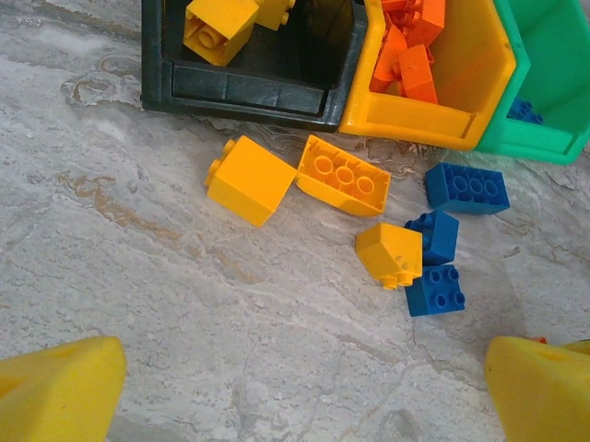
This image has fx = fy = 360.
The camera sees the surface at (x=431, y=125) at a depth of 10.2 inches.
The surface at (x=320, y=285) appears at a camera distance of 9.1 inches.
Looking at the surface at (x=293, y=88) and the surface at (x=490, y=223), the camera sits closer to the surface at (x=293, y=88).
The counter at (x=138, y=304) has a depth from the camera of 7.4 inches.
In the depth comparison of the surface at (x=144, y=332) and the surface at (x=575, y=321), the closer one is the surface at (x=144, y=332).
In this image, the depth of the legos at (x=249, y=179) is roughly 7.9 inches.
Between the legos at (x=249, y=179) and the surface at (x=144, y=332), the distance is 3.8 inches.
